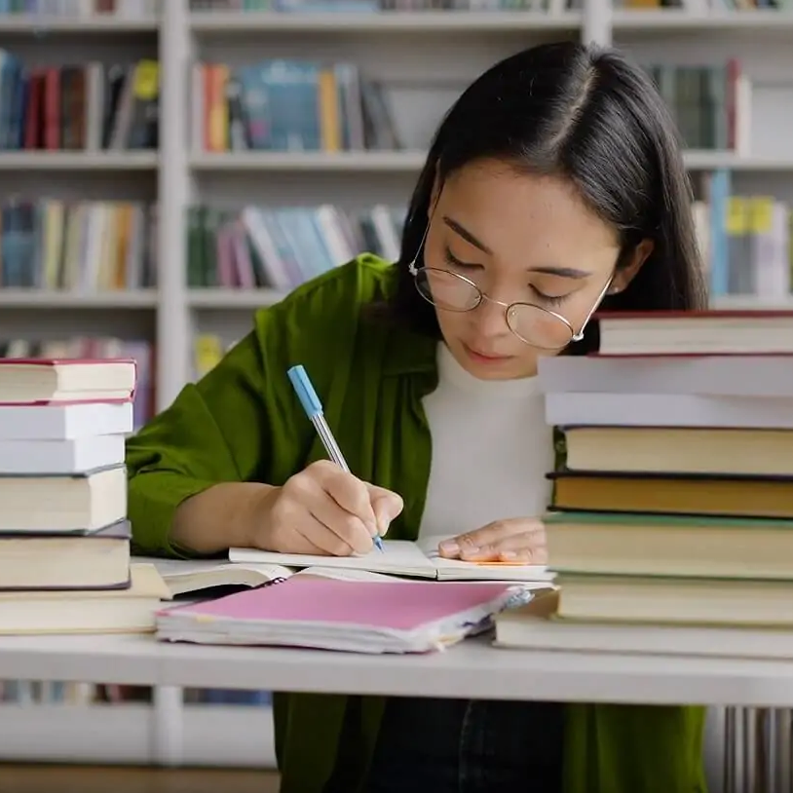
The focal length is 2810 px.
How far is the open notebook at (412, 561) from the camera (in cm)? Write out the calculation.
Endpoints: (228, 557), (544, 565)
Actual size ≈ 28.2 cm
Apparent size = √((544 - 228)² + (565 - 557)²) = 316 px
Distance = focal length · actual size / apparent size = 2810 · 28.2 / 316 = 250.8 cm
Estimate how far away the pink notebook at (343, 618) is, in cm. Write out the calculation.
Endpoints: (163, 609), (490, 625)
Actual size ≈ 26.0 cm
Apparent size = √((490 - 163)² + (625 - 609)²) = 327 px
Distance = focal length · actual size / apparent size = 2810 · 26.0 / 327 = 223.4 cm
